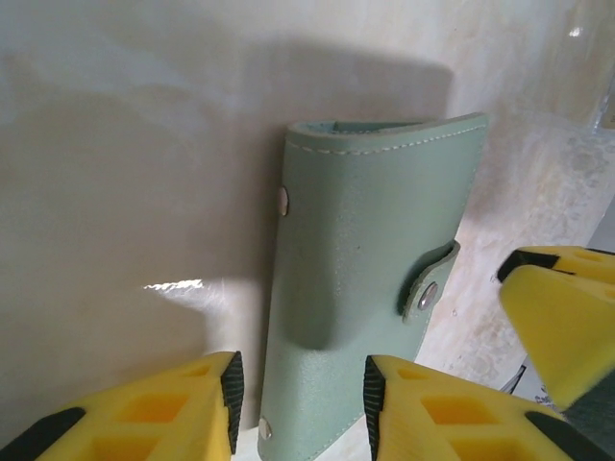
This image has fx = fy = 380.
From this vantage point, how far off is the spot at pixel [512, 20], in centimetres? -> 13.4
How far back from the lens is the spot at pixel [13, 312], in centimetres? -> 6.1
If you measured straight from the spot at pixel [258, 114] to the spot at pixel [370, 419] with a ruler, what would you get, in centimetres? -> 7.3
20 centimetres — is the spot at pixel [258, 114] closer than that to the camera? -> Yes
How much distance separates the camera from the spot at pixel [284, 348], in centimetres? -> 9.5
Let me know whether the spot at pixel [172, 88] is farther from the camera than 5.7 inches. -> No
